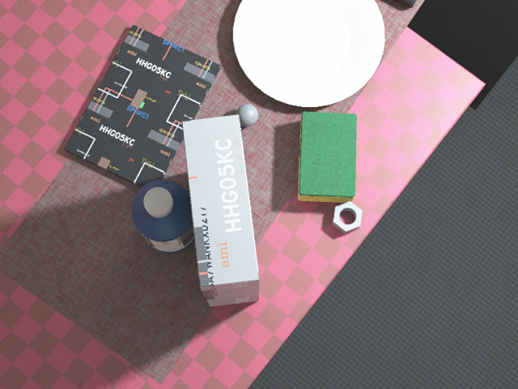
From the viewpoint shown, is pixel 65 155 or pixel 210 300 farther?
pixel 65 155

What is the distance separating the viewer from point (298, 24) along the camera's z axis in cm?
113.8

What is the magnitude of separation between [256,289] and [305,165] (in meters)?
0.186

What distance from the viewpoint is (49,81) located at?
1126mm

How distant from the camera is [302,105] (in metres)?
1.098

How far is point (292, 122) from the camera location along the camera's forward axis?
1115 mm

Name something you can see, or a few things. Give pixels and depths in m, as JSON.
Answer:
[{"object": "nut", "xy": [354, 211], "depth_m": 1.078}, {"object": "bottle", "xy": [163, 215], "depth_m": 0.953}]

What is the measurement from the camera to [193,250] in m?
1.081

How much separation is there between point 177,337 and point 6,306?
0.673 feet

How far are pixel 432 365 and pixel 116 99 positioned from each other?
112.6cm

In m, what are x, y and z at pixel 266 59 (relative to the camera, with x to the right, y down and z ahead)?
(0.010, -0.168, 1.125)

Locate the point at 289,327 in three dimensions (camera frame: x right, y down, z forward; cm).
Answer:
(3.6, 15.6, 106.2)

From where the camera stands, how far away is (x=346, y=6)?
3.735 ft

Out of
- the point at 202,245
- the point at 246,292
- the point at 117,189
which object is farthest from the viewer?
the point at 117,189

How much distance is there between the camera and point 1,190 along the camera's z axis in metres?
1.096

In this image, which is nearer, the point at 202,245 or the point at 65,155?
the point at 202,245

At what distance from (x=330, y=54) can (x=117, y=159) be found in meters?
0.294

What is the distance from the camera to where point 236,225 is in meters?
0.881
